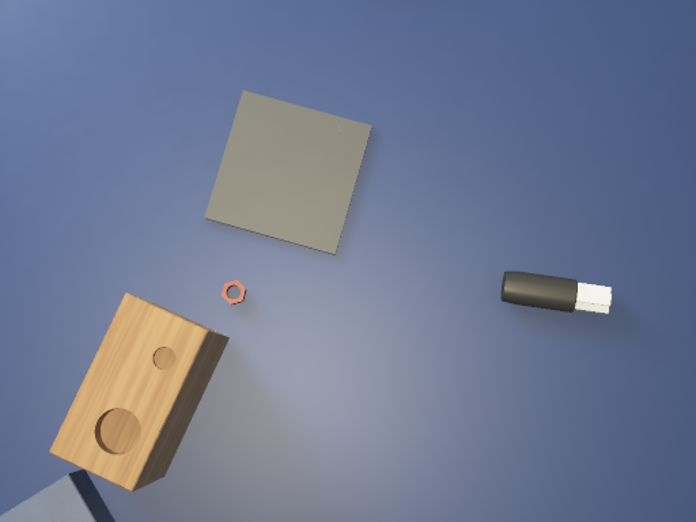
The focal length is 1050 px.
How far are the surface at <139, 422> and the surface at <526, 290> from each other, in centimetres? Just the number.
18

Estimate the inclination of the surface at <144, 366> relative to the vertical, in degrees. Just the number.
90

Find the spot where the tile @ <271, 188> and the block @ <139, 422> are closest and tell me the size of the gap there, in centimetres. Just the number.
4

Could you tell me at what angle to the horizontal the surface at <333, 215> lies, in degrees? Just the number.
0

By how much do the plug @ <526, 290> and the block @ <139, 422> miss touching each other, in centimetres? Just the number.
12

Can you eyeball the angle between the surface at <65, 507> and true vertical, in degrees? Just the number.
90

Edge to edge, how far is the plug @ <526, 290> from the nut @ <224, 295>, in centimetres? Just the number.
11

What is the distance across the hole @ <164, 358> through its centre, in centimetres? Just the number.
1

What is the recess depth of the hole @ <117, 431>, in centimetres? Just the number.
1

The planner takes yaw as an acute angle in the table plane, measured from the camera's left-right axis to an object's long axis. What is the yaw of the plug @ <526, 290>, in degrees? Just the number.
8

